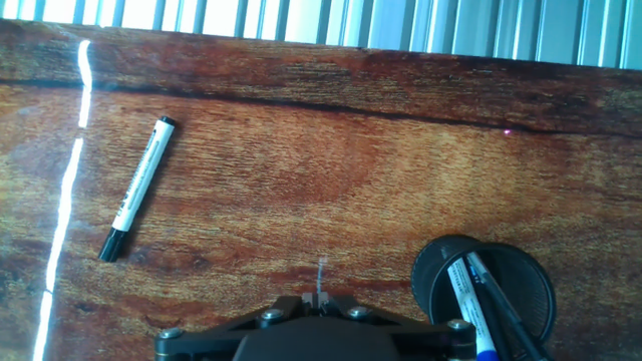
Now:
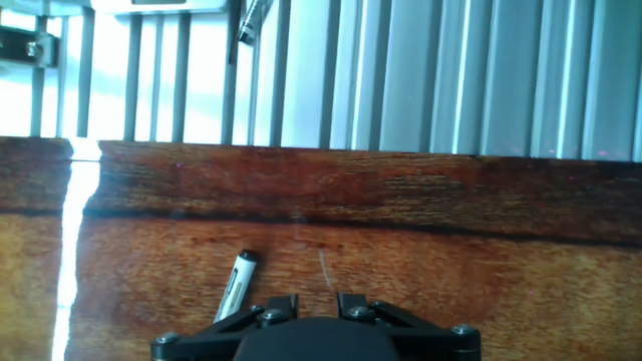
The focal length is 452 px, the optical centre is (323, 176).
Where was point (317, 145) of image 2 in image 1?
[233, 34]
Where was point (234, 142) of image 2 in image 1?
[163, 28]
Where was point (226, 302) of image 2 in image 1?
[144, 157]
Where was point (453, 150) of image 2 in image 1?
[344, 43]
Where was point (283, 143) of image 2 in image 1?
[204, 30]
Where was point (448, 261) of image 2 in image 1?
[336, 134]
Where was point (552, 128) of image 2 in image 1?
[423, 28]
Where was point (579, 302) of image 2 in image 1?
[441, 171]
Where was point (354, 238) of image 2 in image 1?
[259, 113]
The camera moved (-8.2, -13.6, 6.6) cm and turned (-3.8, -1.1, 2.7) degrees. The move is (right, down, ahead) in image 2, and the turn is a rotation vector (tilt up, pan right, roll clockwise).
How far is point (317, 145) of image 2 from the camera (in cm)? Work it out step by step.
Same point in image 1: (233, 34)
Lens distortion: small
Without the rotation = (233, 34) rotated by (3.8, 1.1, -2.7) degrees = (233, 5)
Disparity in y = 5 - 145 = -140 px
Pixels from centre = 5 - 176 = -171 px
Depth = (focal length * move down - pixels from centre * move ahead) / disparity = (452 * (-13.6) - (-171) * 6.6) / (-140) = (-6147.2 - (-1128.6)) / (-140) = -5018.6 / (-140) = 35.8 cm
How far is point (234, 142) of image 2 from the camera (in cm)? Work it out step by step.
Same point in image 1: (163, 28)
Lens distortion: small
Without the rotation = (163, 28) rotated by (3.8, 1.1, -2.7) degrees = (161, 3)
Disparity in y = 3 - 142 = -139 px
Pixels from centre = 3 - 176 = -173 px
Depth = (focal length * move down - pixels from centre * move ahead) / disparity = (452 * (-13.6) - (-173) * 6.6) / (-139) = (-6147.2 - (-1141.8)) / (-139) = -5005.4 / (-139) = 36.0 cm
